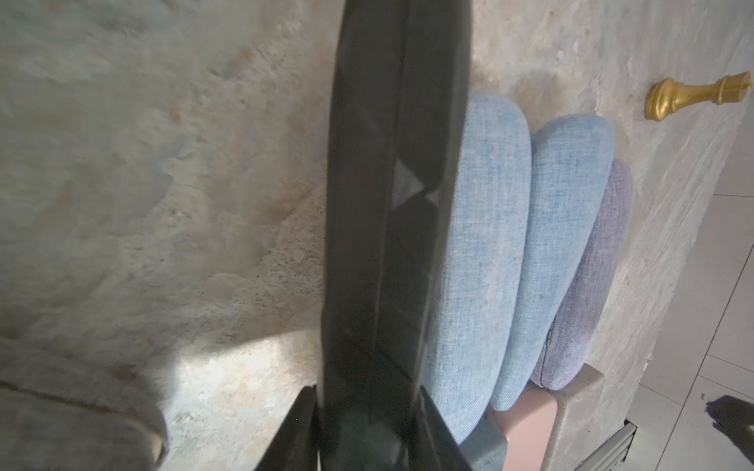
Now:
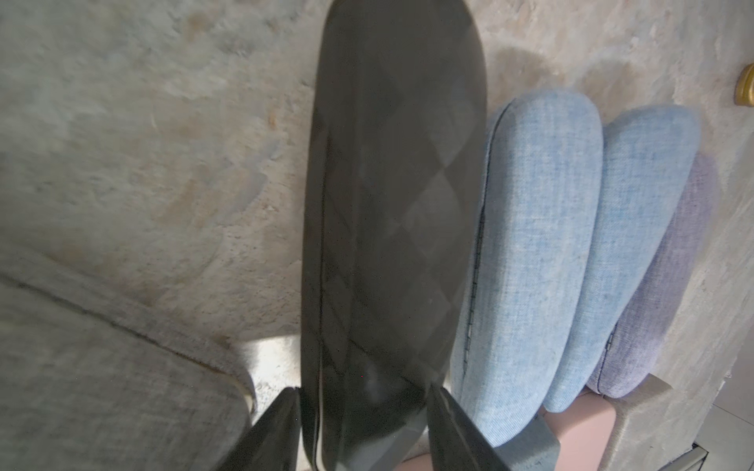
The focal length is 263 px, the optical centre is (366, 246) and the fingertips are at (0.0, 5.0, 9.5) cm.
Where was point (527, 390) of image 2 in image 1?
[473, 394]
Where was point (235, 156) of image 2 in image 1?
[129, 154]
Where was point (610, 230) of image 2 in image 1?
[542, 233]
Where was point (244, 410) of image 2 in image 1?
[140, 455]
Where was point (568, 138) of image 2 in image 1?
[499, 142]
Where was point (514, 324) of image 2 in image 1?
[457, 330]
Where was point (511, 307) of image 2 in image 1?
[453, 313]
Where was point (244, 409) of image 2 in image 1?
[140, 454]
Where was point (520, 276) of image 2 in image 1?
[461, 282]
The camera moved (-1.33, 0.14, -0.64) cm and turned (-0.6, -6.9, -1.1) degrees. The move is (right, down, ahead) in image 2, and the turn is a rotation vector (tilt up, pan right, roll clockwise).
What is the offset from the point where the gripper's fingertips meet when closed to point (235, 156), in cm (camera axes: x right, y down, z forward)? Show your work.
Same point in image 1: (129, 154)
Lens distortion: small
Corrected for the turn = (129, 154) rotated by (0.6, 6.9, 1.1) degrees = (182, 156)
Shift in x = 182 - 235 = -53 px
Pixels from centre = 182 - 366 = -184 px
Depth = (focal length × move right - pixels from centre × move ahead) / shift = (263 × (-1.33) - (-184) × (-0.64)) / (-53) = (-349.79 - 117.76) / (-53) = -467.55 / (-53) = 8.8 cm
Right of the camera ≈ -4.4 cm
Down from the camera ≈ -2.8 cm
From the fingertips = (right, down, depth) - fingertips = (-4.4, -2.8, 8.8) - (0.0, 5.0, 9.5) = (-4.4, -7.8, -0.7) cm
Would closing now pinch that exact spot? no
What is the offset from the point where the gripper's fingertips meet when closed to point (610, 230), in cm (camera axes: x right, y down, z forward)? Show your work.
Same point in image 1: (542, 233)
Lens distortion: small
Corrected for the turn = (542, 233) rotated by (0.6, 6.9, 1.1) degrees = (593, 233)
Shift in x = 593 - 610 = -17 px
Pixels from centre = 593 - 366 = 227 px
Depth = (focal length × move right - pixels from centre × move ahead) / shift = (263 × (-1.33) - 227 × (-0.64)) / (-17) = (-349.79 - (-145.28)) / (-17) = -204.51 / (-17) = 12.0 cm
Right of the camera = (x - centre x) × depth / focal length = (610 - 366) × 12.0 / 263 = 11.1 cm
Down from the camera = (y - centre y) × depth / focal length = (230 - 246) × 12.0 / 263 = -0.7 cm
From the fingertips = (right, down, depth) - fingertips = (11.1, -0.7, 12.0) - (0.0, 5.0, 9.5) = (11.1, -5.7, 2.5) cm
Would closing now pinch that exact spot? no
